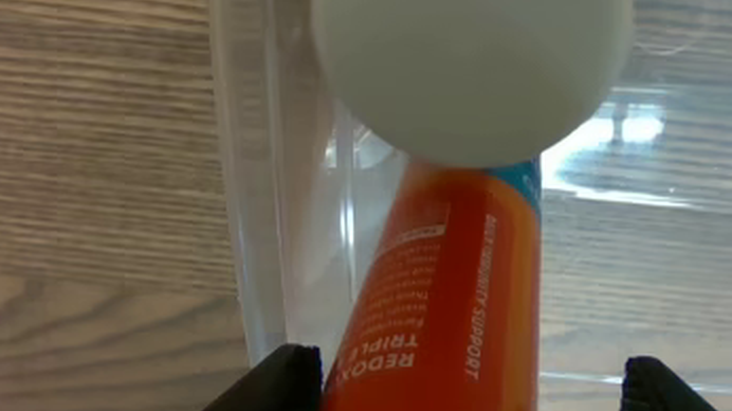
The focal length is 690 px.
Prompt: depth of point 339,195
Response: 20.9 cm.

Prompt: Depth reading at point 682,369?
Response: 22.3 cm.

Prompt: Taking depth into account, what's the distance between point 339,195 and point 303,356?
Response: 11.6 cm.

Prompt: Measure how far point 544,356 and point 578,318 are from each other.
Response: 2.0 cm.

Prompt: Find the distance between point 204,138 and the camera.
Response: 20.8 cm.

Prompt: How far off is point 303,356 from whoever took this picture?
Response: 9.6 cm.

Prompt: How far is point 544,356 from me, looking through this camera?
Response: 23.0 cm.

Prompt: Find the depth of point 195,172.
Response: 21.5 cm.

